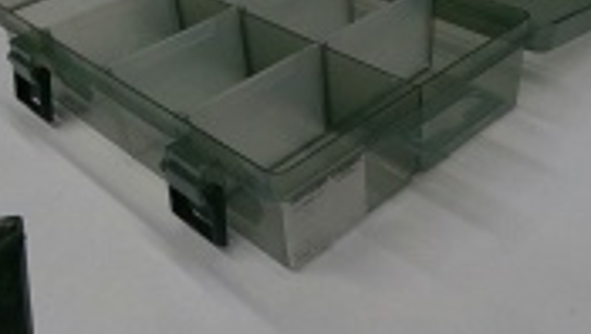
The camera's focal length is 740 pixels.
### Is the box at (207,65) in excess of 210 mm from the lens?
yep

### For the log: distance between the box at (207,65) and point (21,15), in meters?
~0.101 m

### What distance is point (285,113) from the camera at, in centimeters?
I'd estimate 27.5 cm.

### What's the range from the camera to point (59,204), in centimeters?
Around 28.2 cm.

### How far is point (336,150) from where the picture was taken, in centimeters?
Close to 22.3 cm.

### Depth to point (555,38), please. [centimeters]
30.0 cm.

